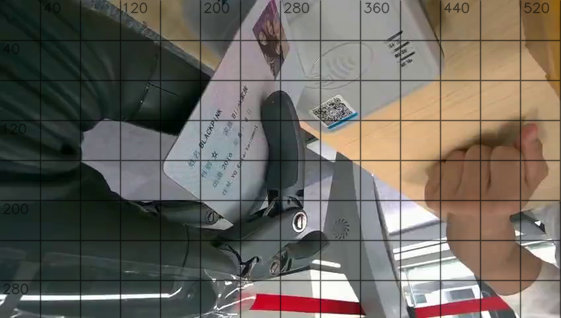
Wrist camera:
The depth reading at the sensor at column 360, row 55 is 15 centimetres.
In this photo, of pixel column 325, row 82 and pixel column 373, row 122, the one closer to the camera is pixel column 325, row 82.
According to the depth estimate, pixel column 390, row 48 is 14 centimetres from the camera.
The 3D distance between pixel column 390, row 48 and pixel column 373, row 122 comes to 11 centimetres.
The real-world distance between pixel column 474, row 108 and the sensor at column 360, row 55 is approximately 16 centimetres.
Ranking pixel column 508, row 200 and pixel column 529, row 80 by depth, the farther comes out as pixel column 508, row 200.
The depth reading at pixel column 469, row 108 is 24 centimetres.
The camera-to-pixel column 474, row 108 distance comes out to 24 centimetres.
